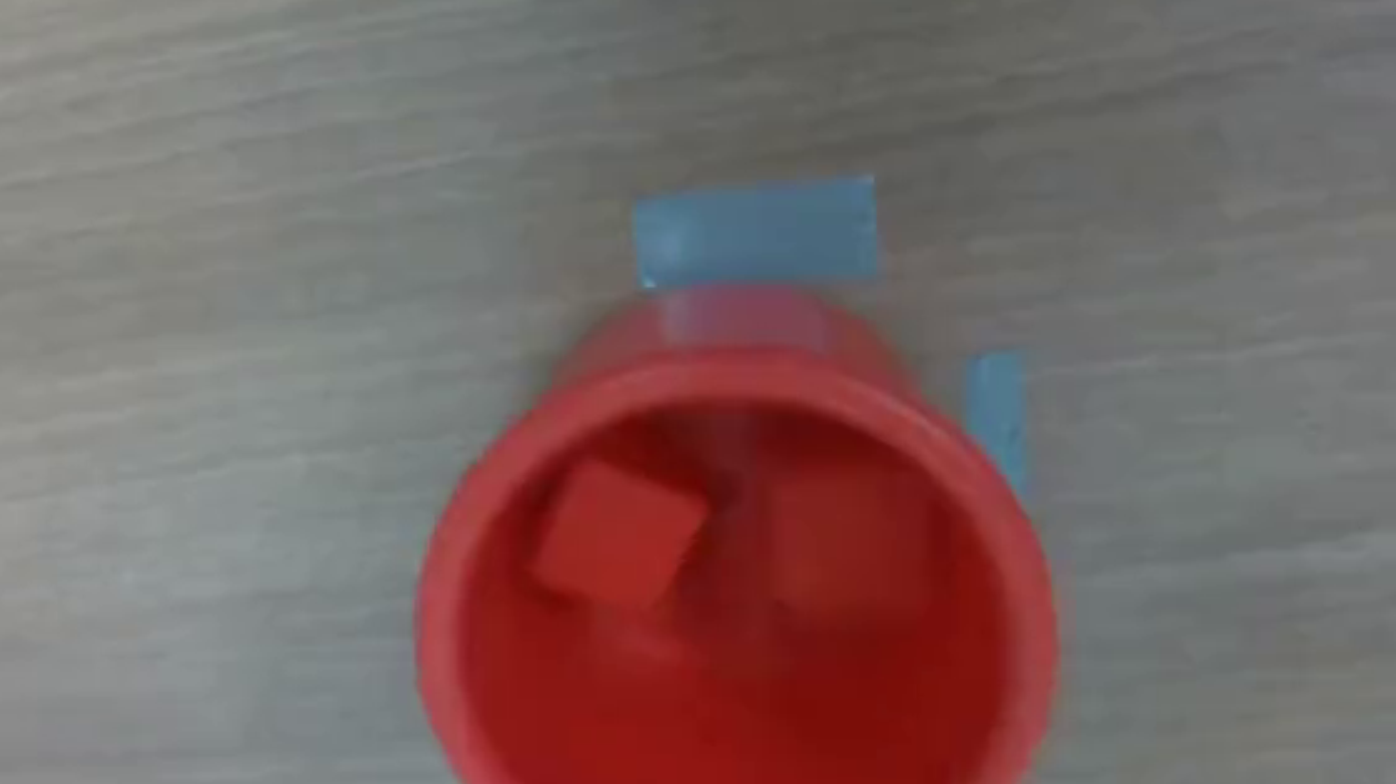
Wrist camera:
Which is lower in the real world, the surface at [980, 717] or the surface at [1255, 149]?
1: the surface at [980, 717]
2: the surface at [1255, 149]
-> 2
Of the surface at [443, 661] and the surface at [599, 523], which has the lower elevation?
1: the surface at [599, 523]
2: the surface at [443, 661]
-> 1
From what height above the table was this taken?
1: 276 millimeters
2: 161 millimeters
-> 1
